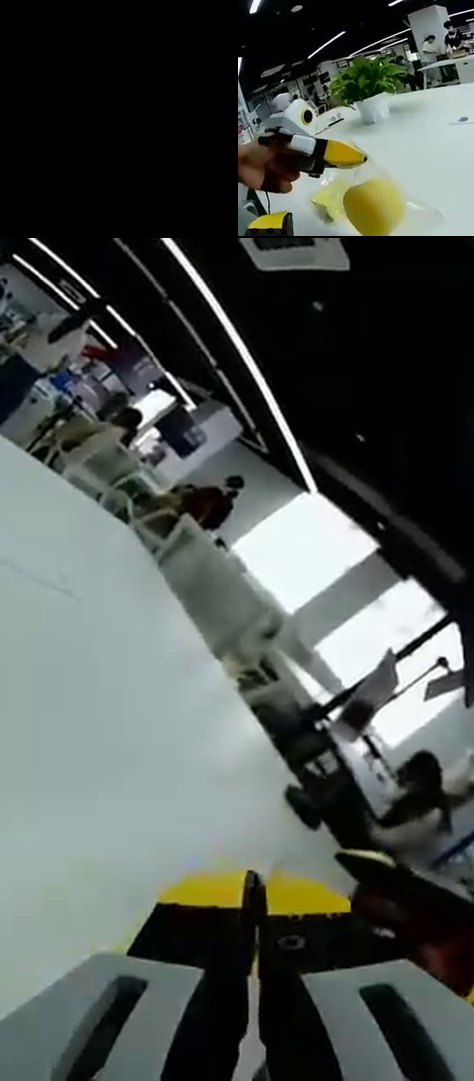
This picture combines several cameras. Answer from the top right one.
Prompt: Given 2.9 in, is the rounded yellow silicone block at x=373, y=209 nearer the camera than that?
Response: No.

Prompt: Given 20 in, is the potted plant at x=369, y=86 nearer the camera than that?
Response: No.

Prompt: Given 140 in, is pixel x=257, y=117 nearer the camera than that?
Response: No.

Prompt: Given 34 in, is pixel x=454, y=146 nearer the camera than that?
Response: Yes.

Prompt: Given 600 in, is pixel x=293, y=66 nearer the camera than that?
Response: Yes.

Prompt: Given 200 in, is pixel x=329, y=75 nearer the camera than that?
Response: No.

